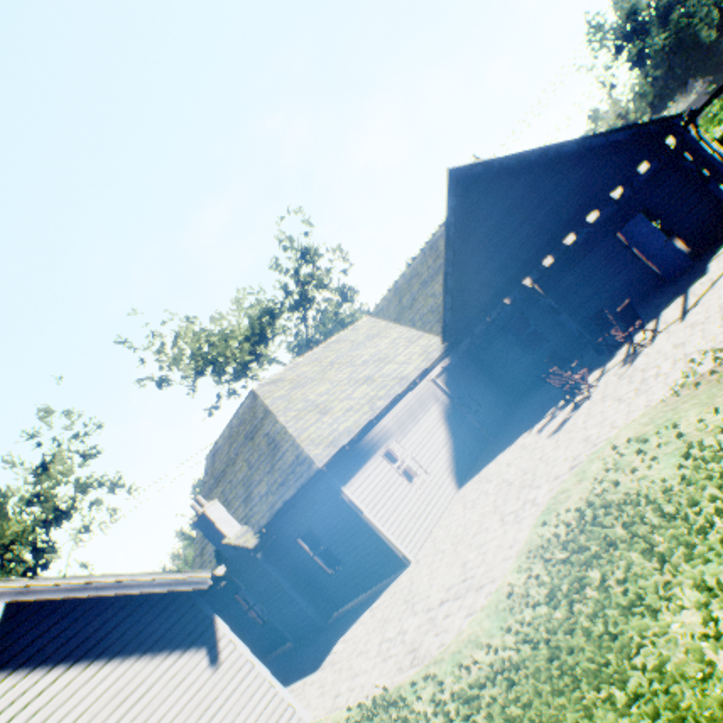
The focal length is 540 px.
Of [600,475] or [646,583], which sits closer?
[646,583]

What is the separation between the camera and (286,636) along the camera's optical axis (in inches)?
714

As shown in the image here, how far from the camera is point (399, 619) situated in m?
10.9

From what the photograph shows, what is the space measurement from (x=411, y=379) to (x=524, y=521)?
366 inches

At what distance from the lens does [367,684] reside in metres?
9.23

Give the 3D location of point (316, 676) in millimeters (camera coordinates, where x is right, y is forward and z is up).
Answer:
(-1053, 12096, -7398)

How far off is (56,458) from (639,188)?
87.1 feet

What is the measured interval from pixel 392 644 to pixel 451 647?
246cm

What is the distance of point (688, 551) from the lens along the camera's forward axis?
540 cm

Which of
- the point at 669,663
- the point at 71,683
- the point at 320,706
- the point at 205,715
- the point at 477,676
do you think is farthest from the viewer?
the point at 320,706

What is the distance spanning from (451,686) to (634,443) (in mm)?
4874

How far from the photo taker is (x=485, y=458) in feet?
57.2

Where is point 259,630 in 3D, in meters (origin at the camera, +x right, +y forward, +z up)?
(-3.73, 18.88, -9.84)

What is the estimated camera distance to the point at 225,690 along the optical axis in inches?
376

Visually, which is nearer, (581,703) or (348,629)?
(581,703)

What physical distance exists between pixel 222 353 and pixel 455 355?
2903 centimetres

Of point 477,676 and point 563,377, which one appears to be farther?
point 563,377

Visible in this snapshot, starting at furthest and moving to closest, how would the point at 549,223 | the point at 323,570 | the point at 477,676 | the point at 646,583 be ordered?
the point at 549,223 → the point at 323,570 → the point at 477,676 → the point at 646,583

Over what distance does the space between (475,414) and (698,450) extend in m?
12.9

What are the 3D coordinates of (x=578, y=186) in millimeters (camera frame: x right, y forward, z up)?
(6980, 18194, 5572)

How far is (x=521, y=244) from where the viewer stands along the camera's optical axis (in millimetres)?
19660

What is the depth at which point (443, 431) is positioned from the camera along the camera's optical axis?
59.8 ft

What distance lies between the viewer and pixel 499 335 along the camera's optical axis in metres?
21.2
